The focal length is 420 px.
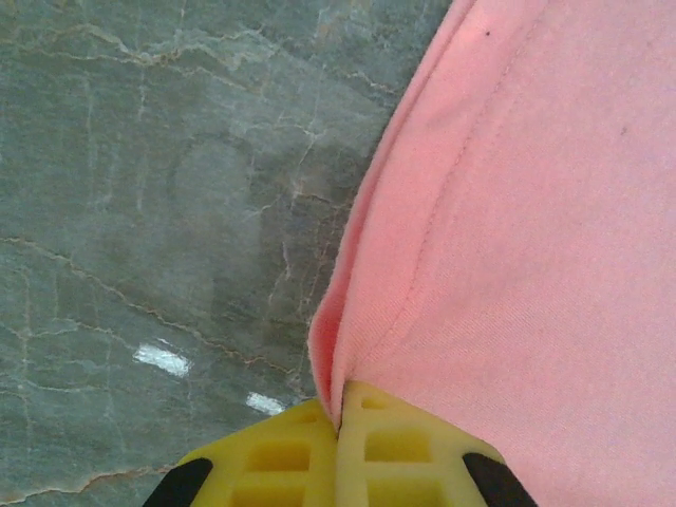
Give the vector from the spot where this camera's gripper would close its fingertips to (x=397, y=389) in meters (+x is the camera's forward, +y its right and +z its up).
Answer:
(0.016, 0.016, -0.001)

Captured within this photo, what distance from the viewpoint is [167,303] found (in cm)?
11.3

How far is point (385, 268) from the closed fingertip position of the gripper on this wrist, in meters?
0.04

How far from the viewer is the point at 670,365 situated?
121 millimetres

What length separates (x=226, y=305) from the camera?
0.373 feet

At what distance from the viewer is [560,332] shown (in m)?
0.12

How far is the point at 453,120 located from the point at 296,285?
0.06 m

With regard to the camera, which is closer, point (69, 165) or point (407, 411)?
point (407, 411)

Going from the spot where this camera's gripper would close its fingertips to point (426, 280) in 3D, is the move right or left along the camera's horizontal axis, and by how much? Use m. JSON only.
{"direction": "right", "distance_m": 0.023}

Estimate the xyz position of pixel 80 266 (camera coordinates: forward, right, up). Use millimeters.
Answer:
(110, -67, -3)

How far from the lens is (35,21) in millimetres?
100

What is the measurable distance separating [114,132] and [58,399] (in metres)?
0.07

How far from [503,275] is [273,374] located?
0.07 m

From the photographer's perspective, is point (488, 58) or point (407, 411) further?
point (488, 58)

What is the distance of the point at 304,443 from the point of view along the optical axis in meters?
0.07

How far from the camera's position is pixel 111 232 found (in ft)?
0.36

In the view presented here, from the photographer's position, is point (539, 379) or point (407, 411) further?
point (539, 379)

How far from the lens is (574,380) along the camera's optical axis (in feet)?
0.39

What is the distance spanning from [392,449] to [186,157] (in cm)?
8.4

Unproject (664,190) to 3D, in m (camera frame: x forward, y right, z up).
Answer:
(0.112, 0.090, 0.017)

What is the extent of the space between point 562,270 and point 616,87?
50 mm

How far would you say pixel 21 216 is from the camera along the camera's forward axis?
0.11 meters

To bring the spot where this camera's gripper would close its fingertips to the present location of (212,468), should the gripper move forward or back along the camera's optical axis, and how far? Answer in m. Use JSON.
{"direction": "back", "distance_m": 0.032}

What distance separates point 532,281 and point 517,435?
45 millimetres

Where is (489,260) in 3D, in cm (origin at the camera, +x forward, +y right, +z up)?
(11.1, 4.2, -0.2)
